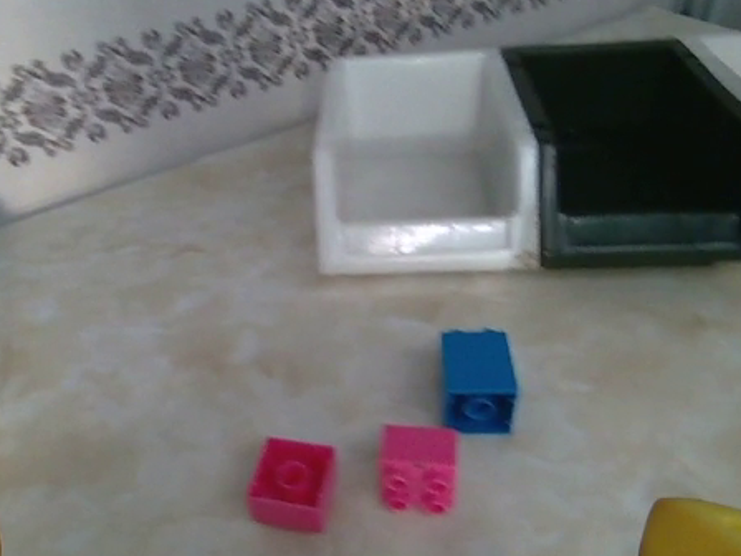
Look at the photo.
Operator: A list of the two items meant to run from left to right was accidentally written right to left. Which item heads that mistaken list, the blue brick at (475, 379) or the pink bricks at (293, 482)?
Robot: the blue brick
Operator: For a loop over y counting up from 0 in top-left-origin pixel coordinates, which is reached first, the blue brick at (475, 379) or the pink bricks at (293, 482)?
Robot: the blue brick
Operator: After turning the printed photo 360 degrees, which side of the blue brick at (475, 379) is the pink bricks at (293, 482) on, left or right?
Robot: left
